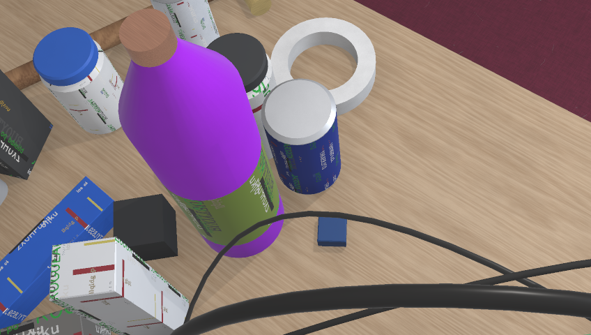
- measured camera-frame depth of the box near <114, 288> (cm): 42.1
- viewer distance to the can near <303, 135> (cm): 53.8
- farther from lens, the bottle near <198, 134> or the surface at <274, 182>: surface at <274, 182>
